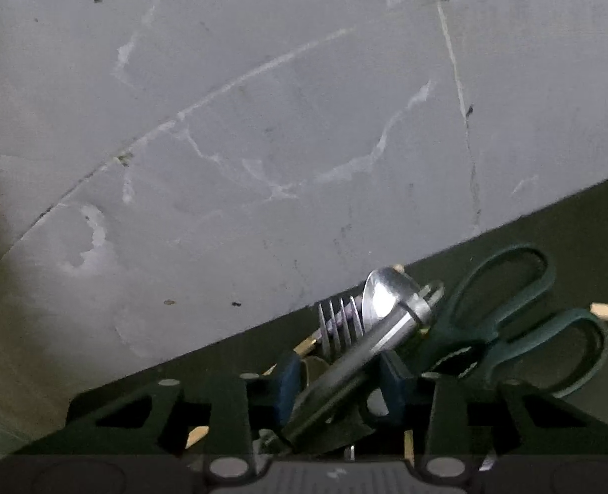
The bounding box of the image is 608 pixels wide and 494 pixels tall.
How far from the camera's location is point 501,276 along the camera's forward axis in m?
0.186

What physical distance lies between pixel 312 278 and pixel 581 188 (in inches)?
7.13

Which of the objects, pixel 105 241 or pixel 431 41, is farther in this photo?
pixel 105 241

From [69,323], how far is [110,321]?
0.032m

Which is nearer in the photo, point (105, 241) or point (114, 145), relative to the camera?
point (114, 145)

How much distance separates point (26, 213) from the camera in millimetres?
148

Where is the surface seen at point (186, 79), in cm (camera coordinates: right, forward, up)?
(-4.5, 12.6, 6.3)

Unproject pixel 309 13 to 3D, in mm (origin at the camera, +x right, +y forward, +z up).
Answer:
(0, 115, 85)

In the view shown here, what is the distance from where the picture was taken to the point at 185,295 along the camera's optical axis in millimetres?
202

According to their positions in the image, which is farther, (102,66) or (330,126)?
(330,126)

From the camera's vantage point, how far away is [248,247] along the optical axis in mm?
186

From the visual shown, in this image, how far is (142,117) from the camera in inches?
5.22

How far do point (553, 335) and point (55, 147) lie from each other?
0.807 feet

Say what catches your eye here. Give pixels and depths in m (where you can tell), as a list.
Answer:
- fork [340, 323]: 0.209 m
- spoon [383, 293]
- mat [582, 233]: 0.175 m
- silver metal utensil handle [358, 358]

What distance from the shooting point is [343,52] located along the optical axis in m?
0.127

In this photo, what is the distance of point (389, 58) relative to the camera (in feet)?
0.426

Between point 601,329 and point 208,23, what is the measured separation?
218 millimetres

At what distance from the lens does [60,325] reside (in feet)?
0.670
